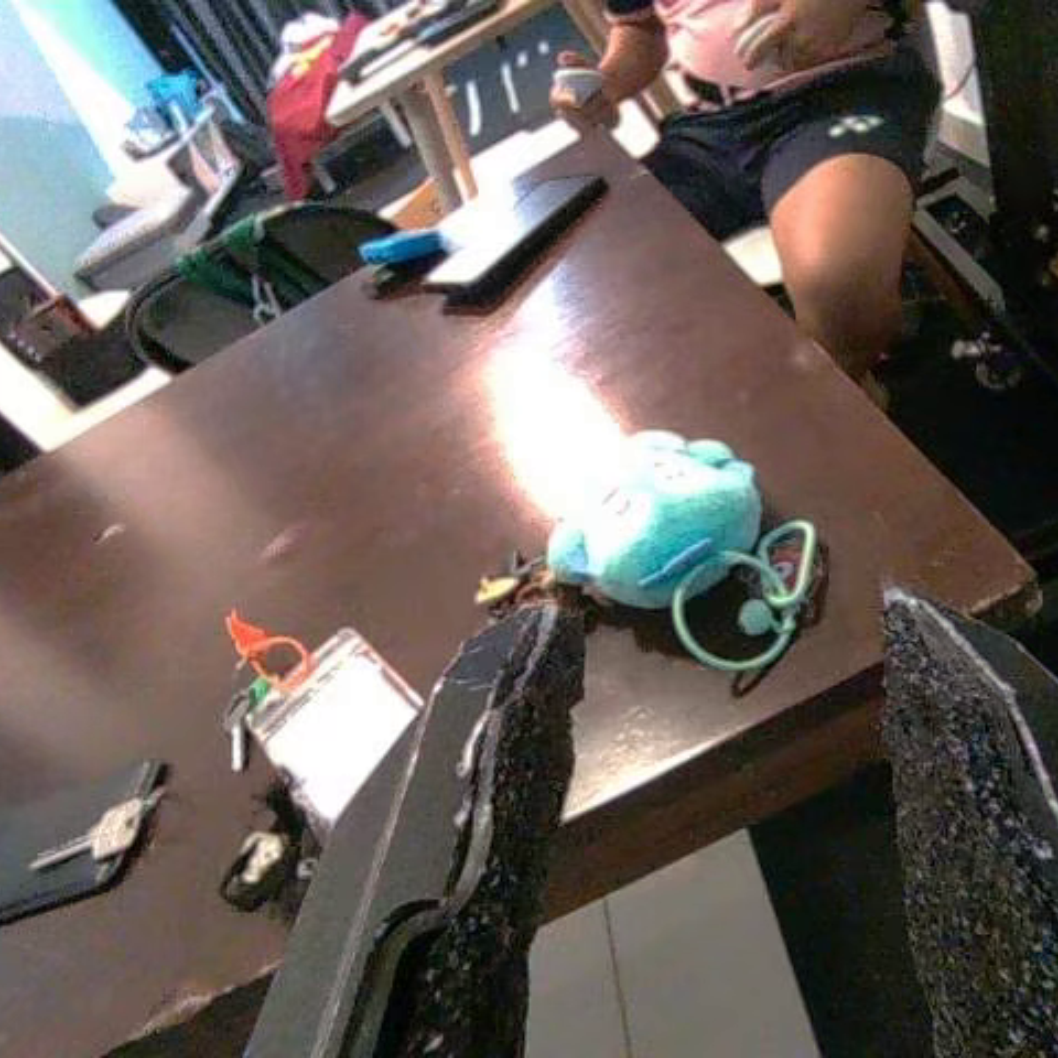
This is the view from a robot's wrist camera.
Hey, how wide's the teal plush charm in centimeters? Answer in a sentence.
=> Measured across, the teal plush charm comes to 7.4 cm.
Distance of the teal plush charm from the lens in centimeters? Answer in a sentence.
=> The estimated depth of the teal plush charm from the camera is 31.2 cm.
If I'm looking through this camera, how far away is the silver key at (113, 836) in centimeters? Answer in a sentence.
=> Along the camera's viewing axis, the silver key at (113, 836) is 37.6 cm out.
